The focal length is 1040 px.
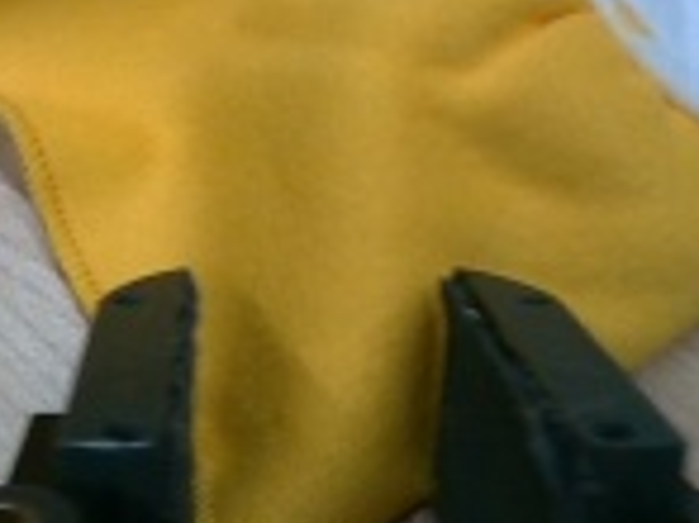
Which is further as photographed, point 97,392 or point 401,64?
point 401,64

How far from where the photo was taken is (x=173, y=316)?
8.7 centimetres

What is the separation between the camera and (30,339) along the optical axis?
11.8cm

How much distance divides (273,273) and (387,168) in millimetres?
15

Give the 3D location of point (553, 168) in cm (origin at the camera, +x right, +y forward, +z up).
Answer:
(2.0, 10.4, 0.9)

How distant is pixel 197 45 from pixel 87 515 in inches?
2.60

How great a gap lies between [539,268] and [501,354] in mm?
20

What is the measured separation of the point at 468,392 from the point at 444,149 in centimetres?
2.6

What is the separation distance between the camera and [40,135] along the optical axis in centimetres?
11.3

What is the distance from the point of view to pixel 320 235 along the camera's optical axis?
0.10 m

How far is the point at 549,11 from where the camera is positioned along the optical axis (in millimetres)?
122

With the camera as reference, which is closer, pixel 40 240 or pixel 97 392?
pixel 97 392

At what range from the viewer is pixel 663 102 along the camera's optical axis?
0.12m

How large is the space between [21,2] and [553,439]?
0.09 meters

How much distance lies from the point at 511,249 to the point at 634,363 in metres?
0.02

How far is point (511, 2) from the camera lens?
0.12m

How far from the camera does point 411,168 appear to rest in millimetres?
100

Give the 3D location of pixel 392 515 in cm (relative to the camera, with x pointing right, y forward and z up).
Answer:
(0.4, 9.3, -2.3)

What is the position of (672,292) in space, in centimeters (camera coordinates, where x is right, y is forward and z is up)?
(3.2, 10.7, -0.3)

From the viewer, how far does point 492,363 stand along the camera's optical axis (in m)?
0.08
